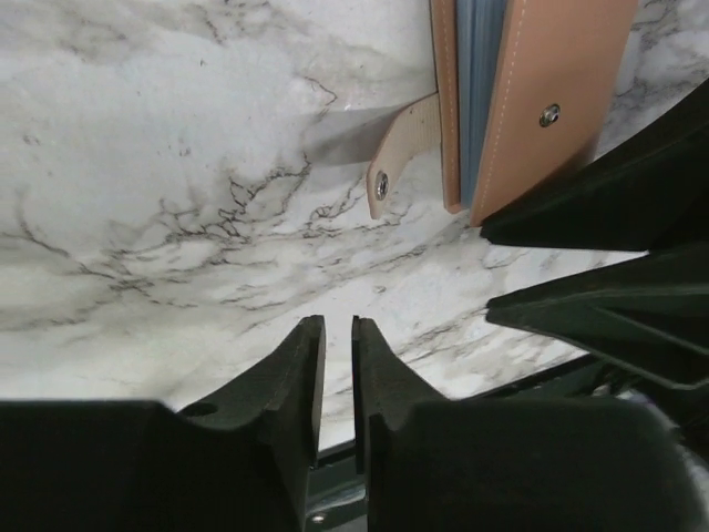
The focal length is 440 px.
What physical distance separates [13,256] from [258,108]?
0.308 feet

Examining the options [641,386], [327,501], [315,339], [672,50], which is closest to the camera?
[315,339]

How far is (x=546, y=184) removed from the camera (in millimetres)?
188

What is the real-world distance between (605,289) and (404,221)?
0.090 metres

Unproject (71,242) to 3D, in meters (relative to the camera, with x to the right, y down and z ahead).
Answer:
(-0.097, -0.010, 0.146)

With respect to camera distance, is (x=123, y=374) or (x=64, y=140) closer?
(x=64, y=140)

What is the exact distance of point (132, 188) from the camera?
14.3cm

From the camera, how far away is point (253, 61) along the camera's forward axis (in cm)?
13.4

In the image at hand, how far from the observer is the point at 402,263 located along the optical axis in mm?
223

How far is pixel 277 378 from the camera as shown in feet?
0.297

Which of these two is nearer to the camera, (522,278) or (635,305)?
(635,305)

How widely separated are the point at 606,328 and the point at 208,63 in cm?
16.7

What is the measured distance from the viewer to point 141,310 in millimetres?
175

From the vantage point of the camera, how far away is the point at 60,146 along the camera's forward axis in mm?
127

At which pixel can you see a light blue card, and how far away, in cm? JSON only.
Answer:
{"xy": [482, 78], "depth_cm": 15.4}

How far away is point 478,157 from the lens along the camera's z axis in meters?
0.181

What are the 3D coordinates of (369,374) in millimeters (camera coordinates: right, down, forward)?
(2, 22, 92)

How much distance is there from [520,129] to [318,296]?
115 mm
